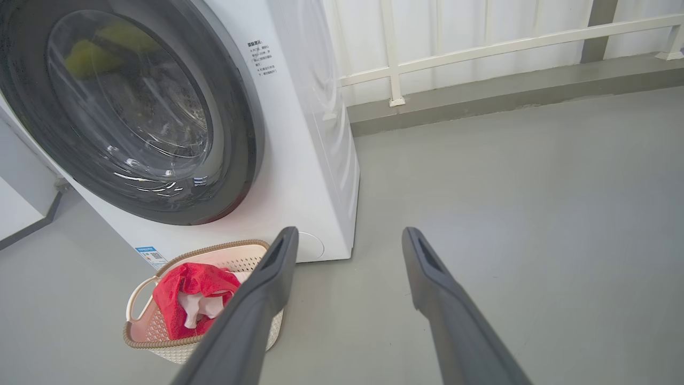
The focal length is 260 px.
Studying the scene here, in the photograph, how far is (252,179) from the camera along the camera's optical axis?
44.2 cm

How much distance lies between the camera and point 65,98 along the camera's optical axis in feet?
1.436

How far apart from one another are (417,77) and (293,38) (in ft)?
2.926

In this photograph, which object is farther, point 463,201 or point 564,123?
point 564,123

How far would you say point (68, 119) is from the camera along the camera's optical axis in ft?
1.493

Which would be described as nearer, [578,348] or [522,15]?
[578,348]

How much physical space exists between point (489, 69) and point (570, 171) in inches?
26.05

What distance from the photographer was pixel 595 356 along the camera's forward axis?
1.119 feet

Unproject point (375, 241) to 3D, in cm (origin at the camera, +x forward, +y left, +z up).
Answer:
(63.5, -8.3, -12.3)

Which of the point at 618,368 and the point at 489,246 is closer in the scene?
the point at 618,368

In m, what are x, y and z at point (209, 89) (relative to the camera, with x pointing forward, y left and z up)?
(0.369, 0.188, 0.146)

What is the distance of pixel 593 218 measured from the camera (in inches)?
20.54

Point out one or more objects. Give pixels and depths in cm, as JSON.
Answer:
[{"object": "white railing", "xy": [483, 51], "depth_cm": 98.3}]

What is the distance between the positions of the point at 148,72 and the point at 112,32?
0.227 feet

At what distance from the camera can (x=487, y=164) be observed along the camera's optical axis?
2.534ft

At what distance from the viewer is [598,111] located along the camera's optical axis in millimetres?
839

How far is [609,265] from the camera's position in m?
0.436

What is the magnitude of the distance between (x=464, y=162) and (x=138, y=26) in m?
0.820
